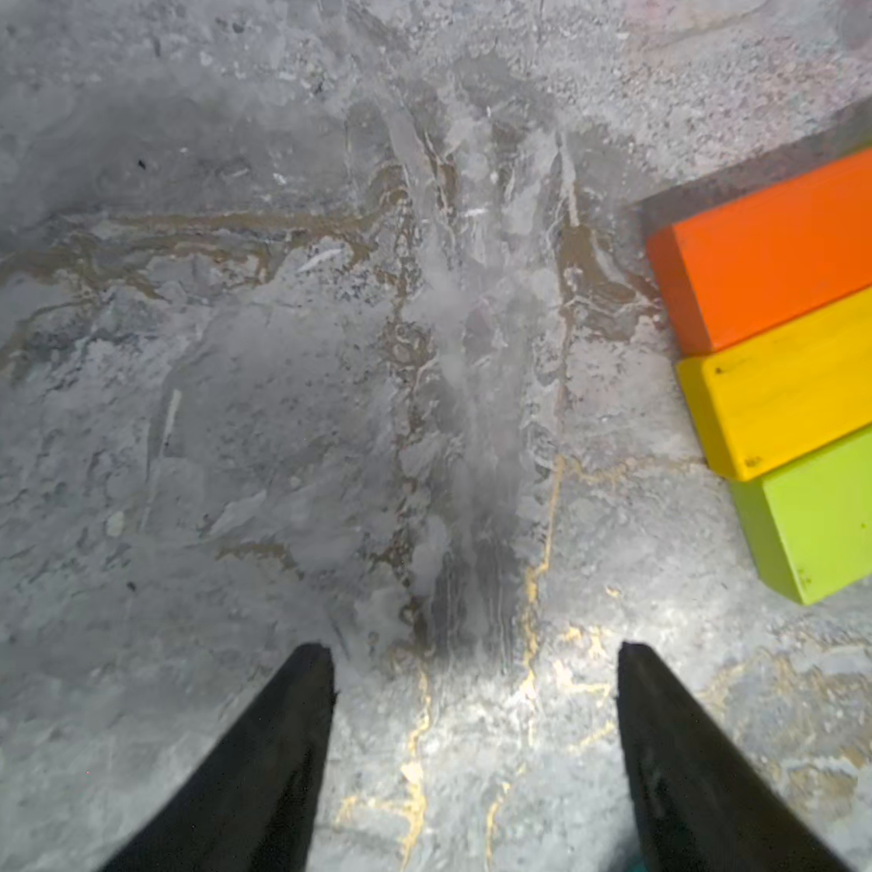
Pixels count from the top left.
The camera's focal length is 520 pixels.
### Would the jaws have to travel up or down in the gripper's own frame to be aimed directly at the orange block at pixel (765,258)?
up

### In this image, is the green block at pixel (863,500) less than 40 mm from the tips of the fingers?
no

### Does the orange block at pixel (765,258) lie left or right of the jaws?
right

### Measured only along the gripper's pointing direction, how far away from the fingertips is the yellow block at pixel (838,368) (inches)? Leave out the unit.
2.0

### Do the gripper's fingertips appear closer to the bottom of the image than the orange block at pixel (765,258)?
yes

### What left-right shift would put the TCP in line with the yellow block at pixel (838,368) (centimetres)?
right 8.6

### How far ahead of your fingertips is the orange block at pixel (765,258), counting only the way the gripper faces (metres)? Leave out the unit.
0.059

